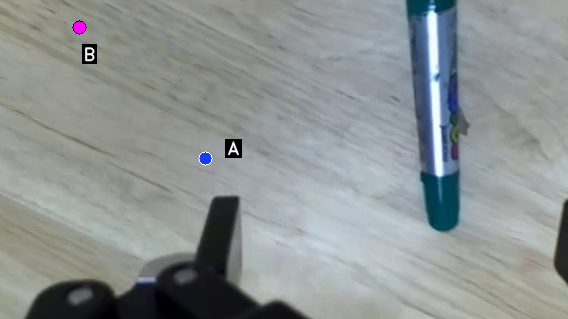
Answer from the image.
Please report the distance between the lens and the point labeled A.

297mm.

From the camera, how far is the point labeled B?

273mm.

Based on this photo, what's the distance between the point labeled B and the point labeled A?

85mm.

